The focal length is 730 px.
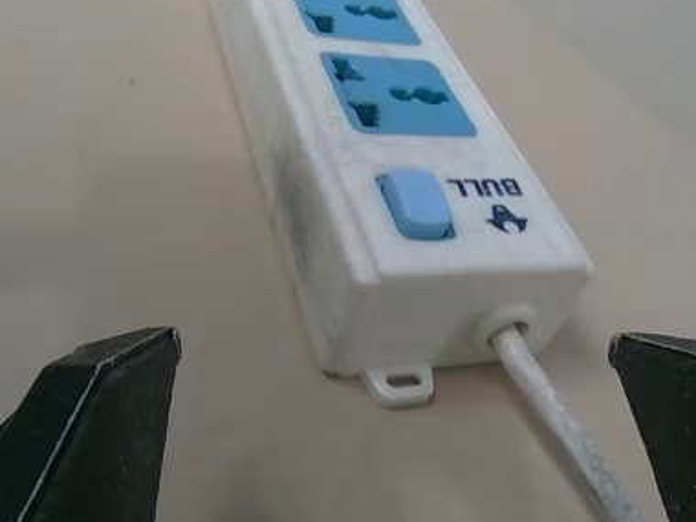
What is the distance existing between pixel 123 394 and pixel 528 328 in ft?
0.350

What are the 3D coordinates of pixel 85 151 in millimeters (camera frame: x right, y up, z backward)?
(-68, 28, -186)

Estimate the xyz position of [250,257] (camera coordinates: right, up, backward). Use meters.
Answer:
(-0.024, 0.001, -0.175)

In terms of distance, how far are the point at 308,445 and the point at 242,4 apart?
0.428 feet

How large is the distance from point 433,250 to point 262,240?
2.11 inches

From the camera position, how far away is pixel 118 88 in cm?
20.8

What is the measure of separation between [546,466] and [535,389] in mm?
18

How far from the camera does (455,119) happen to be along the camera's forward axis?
181 millimetres

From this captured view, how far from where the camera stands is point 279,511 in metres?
0.131

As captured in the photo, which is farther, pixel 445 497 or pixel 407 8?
pixel 407 8

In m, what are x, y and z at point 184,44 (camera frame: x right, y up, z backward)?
(-0.053, 0.069, -0.233)

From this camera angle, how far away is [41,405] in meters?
0.070

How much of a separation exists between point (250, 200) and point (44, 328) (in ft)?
0.210

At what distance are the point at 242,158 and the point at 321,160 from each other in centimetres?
5.0

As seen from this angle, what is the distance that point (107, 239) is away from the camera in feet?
0.547

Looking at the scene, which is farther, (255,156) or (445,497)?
(255,156)

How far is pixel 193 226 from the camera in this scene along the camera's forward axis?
177mm

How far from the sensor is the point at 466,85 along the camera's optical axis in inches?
7.68

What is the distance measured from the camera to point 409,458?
148 millimetres

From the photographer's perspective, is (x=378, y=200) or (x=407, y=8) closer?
(x=378, y=200)

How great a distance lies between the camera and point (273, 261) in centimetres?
17.6
